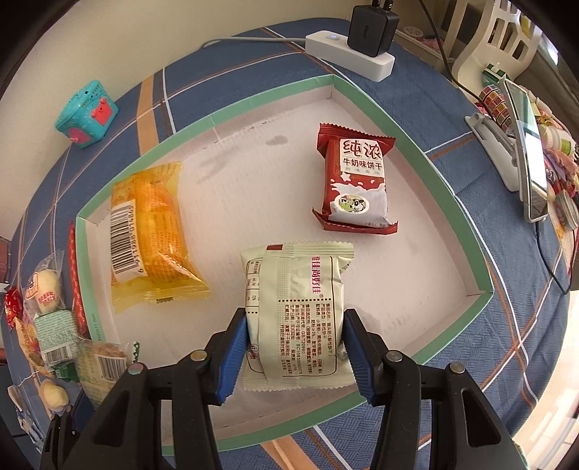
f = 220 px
Query: What's the range from the camera to the dark red milk-biscuit packet near (356, 181)? [cm]
Result: approx. 13.1 centimeters
Query: Where along the depth axis is the translucent orange-yellow wrapped cake near (152, 231), counting from the camera? [cm]
Result: approx. 11.7 centimeters
Query: The spot at pixel (317, 443) — depth? [cm]
Result: approx. 11.9 centimeters
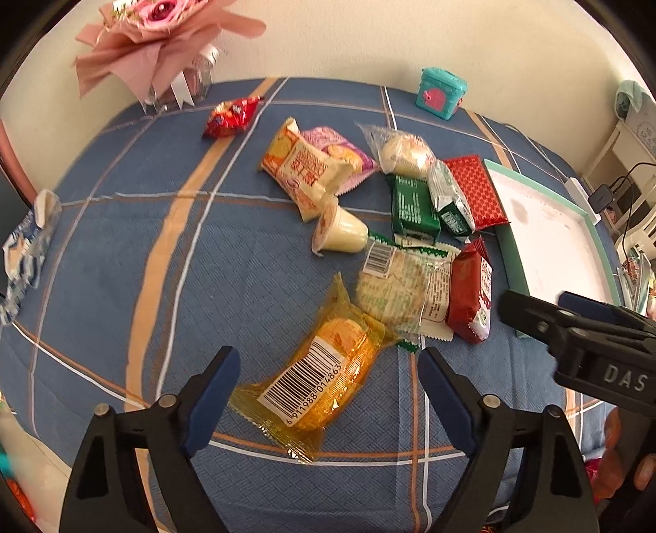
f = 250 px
Query: What's the range from the camera to the glossy yellow cake wrapper near (323, 369)? [cm]
Result: approx. 12.6 centimeters
Query: Where along the depth axis is the spot at pixel (449, 200), counting from the camera? [cm]
Result: approx. 18.3 centimeters
Query: The spot at pixel (330, 339) — depth? [cm]
Result: approx. 13.2 centimeters
